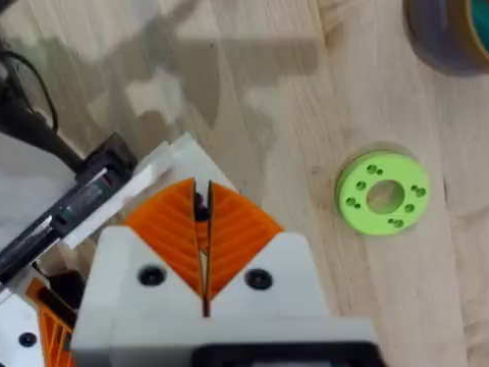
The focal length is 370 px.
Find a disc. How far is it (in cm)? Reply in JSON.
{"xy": [383, 192], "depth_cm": 39.0}
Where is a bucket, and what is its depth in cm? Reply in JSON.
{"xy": [465, 32], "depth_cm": 25.7}
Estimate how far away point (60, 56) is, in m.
0.350
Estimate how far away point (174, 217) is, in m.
0.171
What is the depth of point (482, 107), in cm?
36.4
